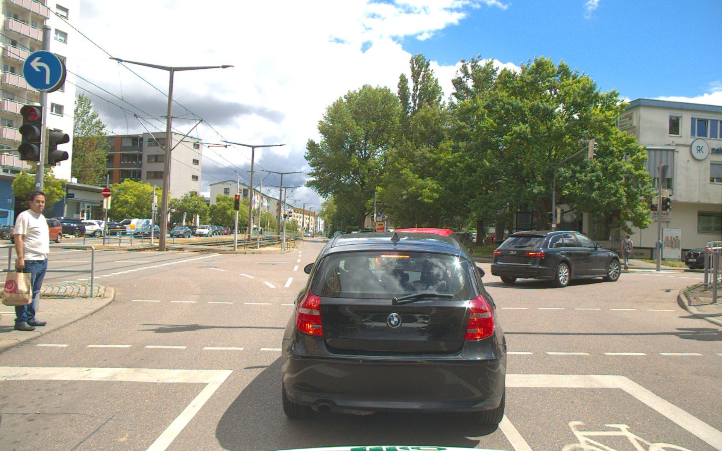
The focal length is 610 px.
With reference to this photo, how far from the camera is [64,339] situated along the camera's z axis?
307 inches

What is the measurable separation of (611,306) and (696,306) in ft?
5.05

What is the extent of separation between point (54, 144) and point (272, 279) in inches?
2536

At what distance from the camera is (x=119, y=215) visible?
6856 centimetres

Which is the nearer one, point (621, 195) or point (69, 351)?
point (69, 351)

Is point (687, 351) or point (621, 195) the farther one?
point (621, 195)

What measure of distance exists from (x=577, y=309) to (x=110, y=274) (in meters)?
13.1

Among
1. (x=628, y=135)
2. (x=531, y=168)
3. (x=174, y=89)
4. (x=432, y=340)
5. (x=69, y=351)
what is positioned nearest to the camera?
(x=432, y=340)

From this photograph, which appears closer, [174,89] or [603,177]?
[174,89]

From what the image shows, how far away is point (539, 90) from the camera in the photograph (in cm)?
3835

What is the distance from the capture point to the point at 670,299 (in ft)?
43.3

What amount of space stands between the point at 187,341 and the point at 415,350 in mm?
4527

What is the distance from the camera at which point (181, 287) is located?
14.1 m

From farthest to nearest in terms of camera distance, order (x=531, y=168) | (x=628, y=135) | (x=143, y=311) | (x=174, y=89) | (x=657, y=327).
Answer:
(x=628, y=135)
(x=531, y=168)
(x=174, y=89)
(x=143, y=311)
(x=657, y=327)

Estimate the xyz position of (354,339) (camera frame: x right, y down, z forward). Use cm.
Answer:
(-9, 76, 412)

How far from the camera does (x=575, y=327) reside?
9221 mm

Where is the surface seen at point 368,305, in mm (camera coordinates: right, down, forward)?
(13, 540, 4111)

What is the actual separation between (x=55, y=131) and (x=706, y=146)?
66.8 meters

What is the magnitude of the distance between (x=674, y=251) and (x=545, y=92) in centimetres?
1419

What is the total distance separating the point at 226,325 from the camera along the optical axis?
9094 mm

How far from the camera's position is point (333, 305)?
421 centimetres

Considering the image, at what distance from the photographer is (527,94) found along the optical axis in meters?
41.0

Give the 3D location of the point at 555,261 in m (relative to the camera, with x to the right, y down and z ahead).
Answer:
(4.92, 0.98, 15.82)
